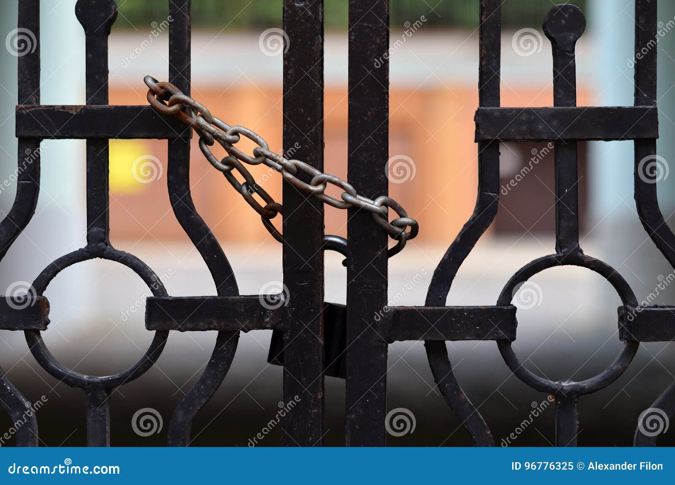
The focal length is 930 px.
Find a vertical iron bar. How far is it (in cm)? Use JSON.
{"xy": [565, 149], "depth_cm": 71.9}
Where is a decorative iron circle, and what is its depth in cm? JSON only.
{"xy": [74, 375], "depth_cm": 72.6}
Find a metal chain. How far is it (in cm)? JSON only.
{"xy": [273, 160], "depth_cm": 68.2}
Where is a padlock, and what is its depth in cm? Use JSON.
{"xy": [329, 339], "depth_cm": 74.7}
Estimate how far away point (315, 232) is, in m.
0.722
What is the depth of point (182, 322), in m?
0.720
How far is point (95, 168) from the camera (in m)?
0.720
